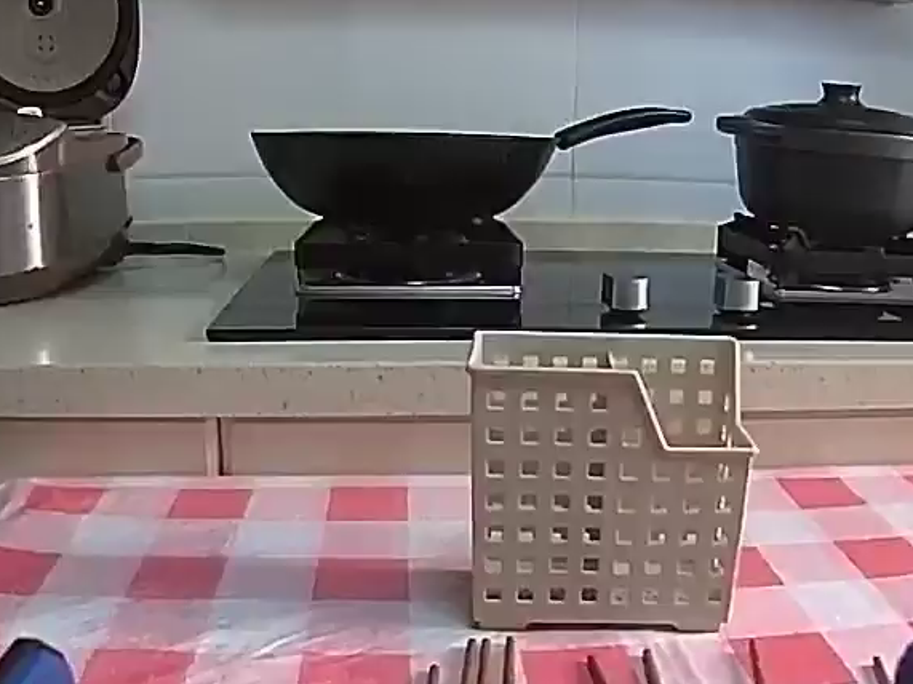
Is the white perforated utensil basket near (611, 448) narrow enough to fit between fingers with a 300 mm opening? yes
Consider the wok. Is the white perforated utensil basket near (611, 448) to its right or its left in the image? right
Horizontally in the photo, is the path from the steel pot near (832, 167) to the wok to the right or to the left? left
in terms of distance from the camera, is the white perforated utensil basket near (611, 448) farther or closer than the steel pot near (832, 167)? closer
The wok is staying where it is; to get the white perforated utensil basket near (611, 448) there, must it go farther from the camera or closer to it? farther
